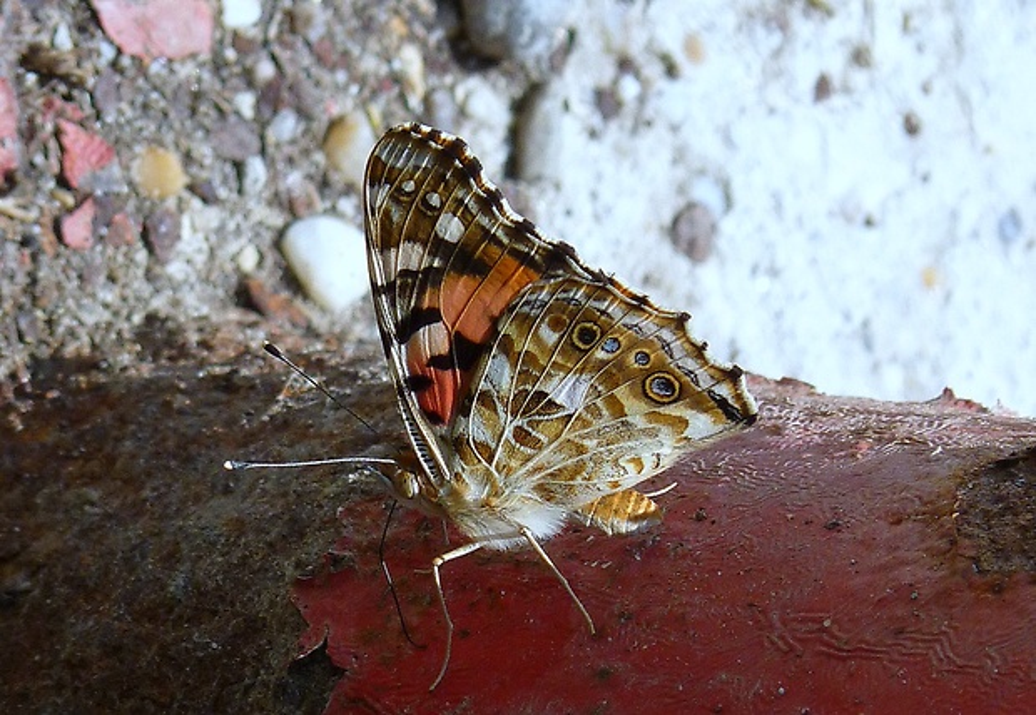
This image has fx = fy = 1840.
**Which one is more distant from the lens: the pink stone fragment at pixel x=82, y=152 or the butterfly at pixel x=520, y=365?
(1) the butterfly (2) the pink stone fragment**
2

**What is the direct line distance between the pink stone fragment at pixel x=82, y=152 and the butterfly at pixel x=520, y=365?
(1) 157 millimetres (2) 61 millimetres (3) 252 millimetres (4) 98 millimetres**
2

